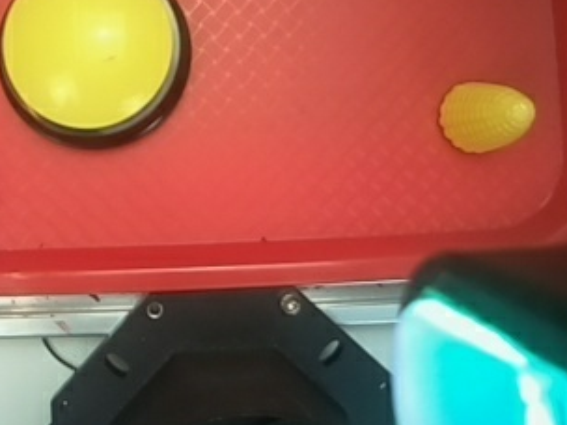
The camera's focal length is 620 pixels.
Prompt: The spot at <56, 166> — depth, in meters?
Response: 0.273 m

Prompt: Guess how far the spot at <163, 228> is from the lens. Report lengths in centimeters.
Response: 28.5 cm

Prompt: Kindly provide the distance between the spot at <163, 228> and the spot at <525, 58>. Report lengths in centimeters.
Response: 19.5 cm

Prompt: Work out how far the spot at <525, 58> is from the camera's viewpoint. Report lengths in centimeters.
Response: 31.4 cm

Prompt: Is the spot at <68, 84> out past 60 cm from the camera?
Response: Nope

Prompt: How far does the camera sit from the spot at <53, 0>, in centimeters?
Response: 23.6 cm

